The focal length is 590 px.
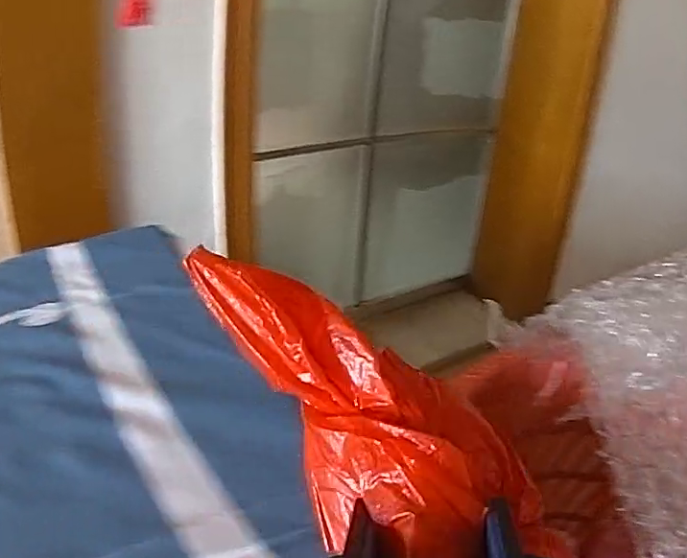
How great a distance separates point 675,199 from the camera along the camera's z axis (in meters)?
1.966

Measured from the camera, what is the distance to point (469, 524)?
0.101 m

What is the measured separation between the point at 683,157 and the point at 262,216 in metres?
1.506

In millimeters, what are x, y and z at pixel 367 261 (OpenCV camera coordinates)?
(68, -50, 1667)

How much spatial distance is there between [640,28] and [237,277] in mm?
1699

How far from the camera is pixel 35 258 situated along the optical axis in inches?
18.41

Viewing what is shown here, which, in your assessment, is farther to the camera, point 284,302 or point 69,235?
point 69,235

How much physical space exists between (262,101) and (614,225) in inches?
47.07

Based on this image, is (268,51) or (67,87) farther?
(268,51)

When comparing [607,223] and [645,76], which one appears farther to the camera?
[607,223]

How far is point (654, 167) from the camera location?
69.66 inches

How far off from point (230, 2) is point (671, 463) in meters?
0.881

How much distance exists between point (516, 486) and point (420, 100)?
1.494 metres

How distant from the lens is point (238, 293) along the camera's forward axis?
0.128 m

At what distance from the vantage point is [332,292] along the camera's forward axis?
164.4 cm

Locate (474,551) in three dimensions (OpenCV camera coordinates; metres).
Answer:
(0.024, 0.051, 0.100)

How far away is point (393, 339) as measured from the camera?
167.8 centimetres

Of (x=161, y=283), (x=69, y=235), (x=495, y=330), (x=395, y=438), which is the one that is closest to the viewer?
(x=395, y=438)

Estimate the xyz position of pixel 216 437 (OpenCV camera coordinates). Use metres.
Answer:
(-0.067, 0.079, 0.291)

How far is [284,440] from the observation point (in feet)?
0.957

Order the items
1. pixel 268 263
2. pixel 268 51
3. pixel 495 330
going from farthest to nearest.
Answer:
pixel 495 330 → pixel 268 263 → pixel 268 51

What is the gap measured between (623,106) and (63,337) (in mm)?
1612

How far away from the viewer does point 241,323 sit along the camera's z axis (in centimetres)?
12.8
